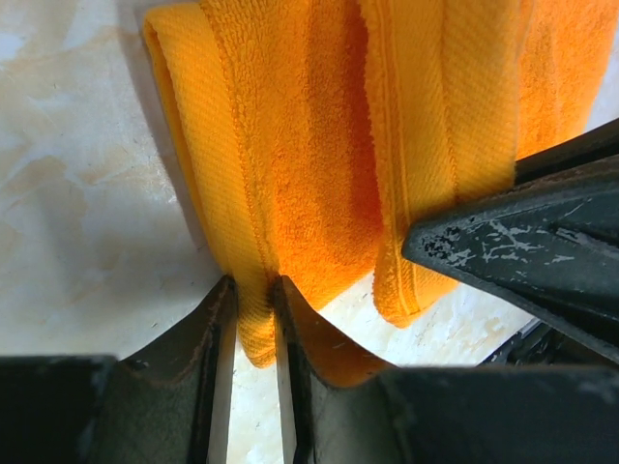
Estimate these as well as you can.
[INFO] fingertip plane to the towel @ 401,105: 1.0 centimeters.
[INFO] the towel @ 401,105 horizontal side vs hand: Right.
